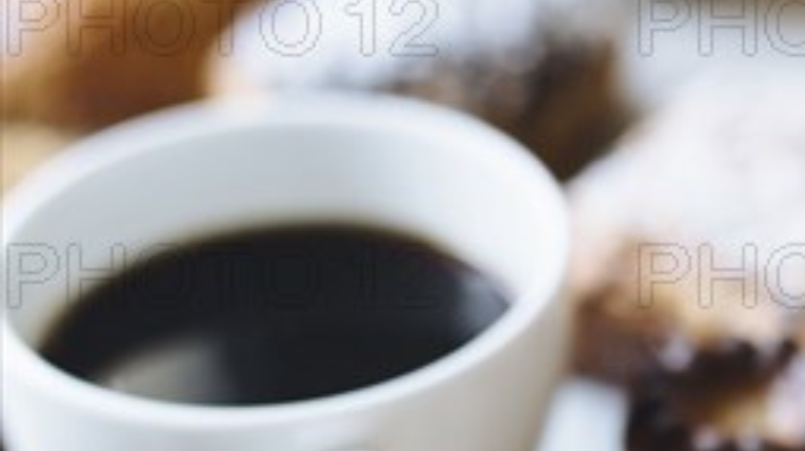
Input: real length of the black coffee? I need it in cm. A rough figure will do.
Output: 7 cm
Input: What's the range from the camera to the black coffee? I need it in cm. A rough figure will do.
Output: 53 cm
